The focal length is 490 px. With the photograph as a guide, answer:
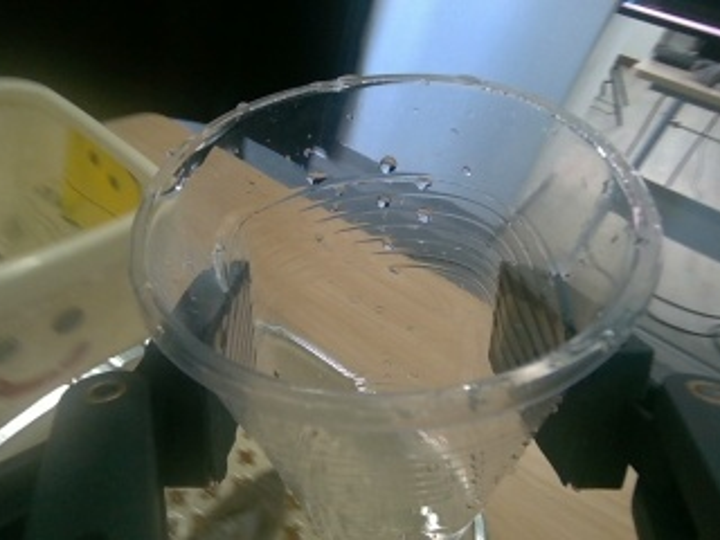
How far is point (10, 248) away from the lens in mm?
289

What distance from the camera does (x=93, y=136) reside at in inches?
10.21

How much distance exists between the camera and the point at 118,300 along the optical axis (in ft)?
0.72

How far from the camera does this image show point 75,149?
0.880 ft

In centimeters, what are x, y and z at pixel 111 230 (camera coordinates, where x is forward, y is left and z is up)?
(19.5, 10.2, 1.6)

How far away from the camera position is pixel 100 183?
26.4 cm

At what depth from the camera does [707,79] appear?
4.059 ft

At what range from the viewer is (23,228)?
294 mm

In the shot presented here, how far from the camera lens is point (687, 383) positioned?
71mm

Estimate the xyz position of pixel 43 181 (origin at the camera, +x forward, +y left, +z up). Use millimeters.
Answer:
(286, 193, 54)

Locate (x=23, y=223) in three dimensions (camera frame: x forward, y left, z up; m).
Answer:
(0.294, 0.211, 0.029)

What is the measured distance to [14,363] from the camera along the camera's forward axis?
0.19m
